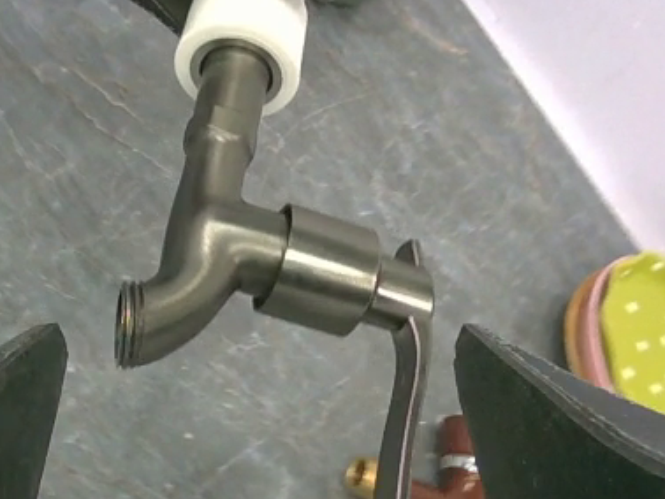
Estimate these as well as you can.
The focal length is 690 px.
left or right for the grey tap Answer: right
